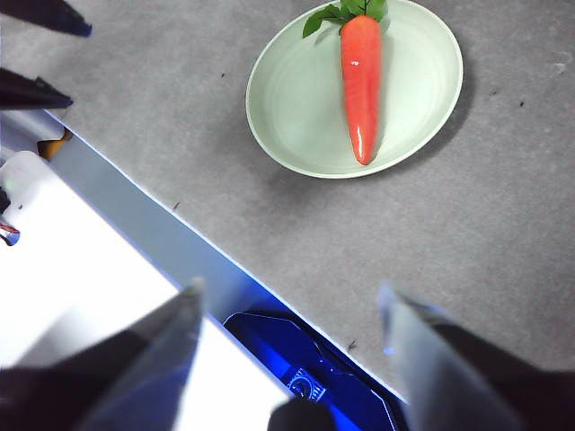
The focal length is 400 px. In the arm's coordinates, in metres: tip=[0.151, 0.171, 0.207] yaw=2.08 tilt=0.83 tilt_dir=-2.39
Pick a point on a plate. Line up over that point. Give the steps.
Plate: at (296, 117)
Going straight down, the gripper lands at: (356, 353)
Gap right in the picture ≈ -0.045 m
Gap up in the picture ≈ 0.222 m
Picture right, in the arm's axes = (cos(yaw), sin(yaw)) = (cos(2.08), sin(2.08)) = (-0.487, 0.873)
Picture up, in the arm's axes = (-sin(yaw), cos(yaw)) = (-0.873, -0.487)
Move = gap right · picture right + gap up · picture up = -0.045 · (-0.487, 0.873) + 0.222 · (-0.873, -0.487) = (-0.172, -0.147) m
New position = tip + move = (0.151, 0.171) + (-0.172, -0.147) = (-0.021, 0.024) m
Length of the move = √((-0.172)² + (-0.147)²) = 0.226 m
Lined up before the move (within 0.02 m)? 0.226 ≥ 0.02, so no
